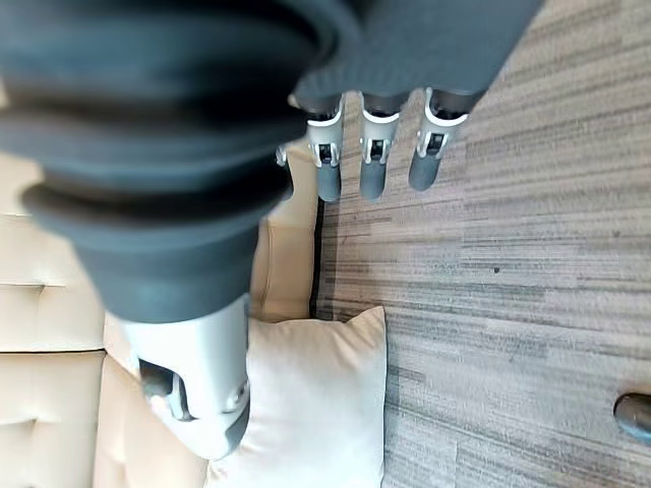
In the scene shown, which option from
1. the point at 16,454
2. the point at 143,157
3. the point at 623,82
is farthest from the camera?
the point at 16,454

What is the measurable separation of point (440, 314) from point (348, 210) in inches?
13.01

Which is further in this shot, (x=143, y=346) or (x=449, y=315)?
(x=449, y=315)

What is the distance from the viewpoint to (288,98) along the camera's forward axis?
68 millimetres

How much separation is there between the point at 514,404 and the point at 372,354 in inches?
10.48

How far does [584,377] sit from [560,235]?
224 mm

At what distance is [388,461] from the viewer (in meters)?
0.680

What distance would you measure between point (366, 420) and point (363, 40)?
0.738 meters

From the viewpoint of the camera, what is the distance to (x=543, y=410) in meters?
0.524

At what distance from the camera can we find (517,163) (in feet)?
1.873

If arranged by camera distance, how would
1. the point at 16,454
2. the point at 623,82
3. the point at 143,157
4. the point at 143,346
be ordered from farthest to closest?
the point at 16,454, the point at 623,82, the point at 143,346, the point at 143,157

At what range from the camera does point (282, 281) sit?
80.9 centimetres

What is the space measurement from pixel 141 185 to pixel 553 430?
67.7 cm

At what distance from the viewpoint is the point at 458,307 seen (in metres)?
0.622

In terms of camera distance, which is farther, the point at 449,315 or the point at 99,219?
the point at 449,315

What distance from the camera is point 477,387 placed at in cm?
59.1

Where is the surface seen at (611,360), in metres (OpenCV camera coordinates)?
(0.442, 0.148, 0.474)

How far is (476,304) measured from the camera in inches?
23.66

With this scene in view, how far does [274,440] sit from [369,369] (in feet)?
0.809

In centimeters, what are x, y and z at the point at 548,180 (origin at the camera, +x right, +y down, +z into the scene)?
(39.5, -13.5, 54.1)

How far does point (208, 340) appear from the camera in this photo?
0.247ft

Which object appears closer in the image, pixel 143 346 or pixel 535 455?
pixel 143 346

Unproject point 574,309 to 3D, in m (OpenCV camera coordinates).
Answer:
(0.411, 0.077, 0.509)
